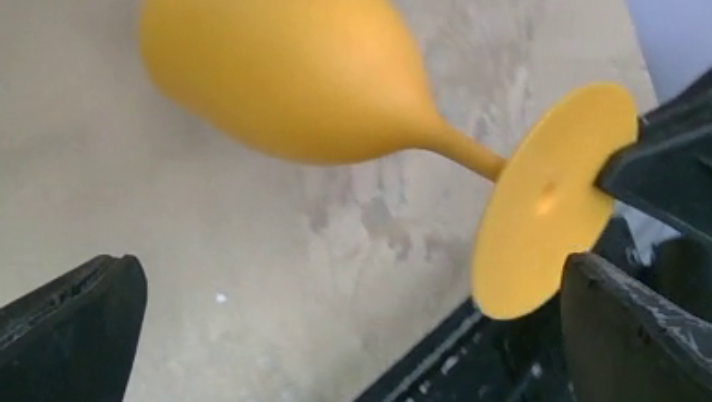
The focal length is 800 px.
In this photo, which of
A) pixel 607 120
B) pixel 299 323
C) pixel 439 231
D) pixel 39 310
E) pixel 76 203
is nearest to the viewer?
pixel 39 310

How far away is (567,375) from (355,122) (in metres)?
0.405

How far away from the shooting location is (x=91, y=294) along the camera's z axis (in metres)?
0.124

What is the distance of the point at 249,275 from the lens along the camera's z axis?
17.22 inches

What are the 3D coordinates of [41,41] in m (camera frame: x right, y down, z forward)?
(-0.147, -0.075, 0.372)

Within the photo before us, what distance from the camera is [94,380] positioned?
127 mm

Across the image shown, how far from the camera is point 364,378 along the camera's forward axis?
19.10 inches

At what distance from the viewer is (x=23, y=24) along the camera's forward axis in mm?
367

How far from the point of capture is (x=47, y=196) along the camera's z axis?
1.209 feet

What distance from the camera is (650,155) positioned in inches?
9.34

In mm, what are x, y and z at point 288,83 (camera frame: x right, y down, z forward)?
(-21, -38, 253)

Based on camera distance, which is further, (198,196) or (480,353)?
(480,353)

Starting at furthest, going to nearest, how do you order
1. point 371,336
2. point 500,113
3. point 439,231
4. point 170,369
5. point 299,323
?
point 500,113 → point 439,231 → point 371,336 → point 299,323 → point 170,369

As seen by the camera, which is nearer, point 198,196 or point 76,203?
point 76,203

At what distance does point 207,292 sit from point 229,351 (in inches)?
1.32

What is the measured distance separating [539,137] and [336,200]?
0.959 feet

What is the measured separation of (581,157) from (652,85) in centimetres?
60.9

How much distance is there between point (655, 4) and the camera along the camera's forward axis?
761 mm

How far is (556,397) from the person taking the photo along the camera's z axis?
591 millimetres

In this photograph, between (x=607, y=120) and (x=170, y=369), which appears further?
(x=170, y=369)

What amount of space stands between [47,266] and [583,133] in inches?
10.12

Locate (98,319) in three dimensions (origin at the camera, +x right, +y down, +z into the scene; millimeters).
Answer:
(-40, 18, 127)

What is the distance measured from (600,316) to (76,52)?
0.325 meters
